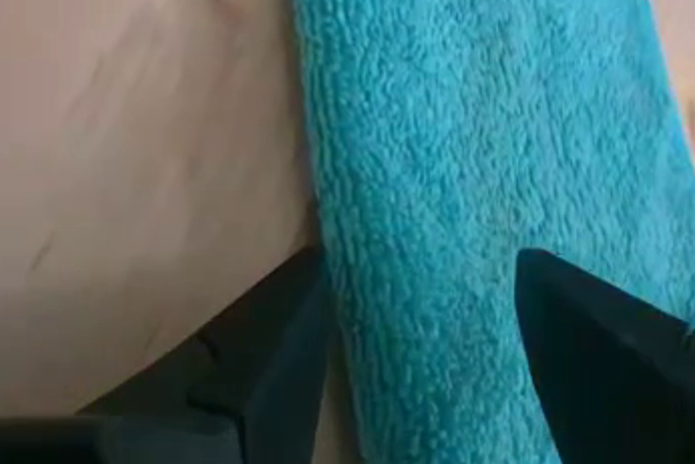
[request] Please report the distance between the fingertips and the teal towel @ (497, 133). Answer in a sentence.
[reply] Measured at the fingertips, my distance to the teal towel @ (497, 133) is 1.7 in.
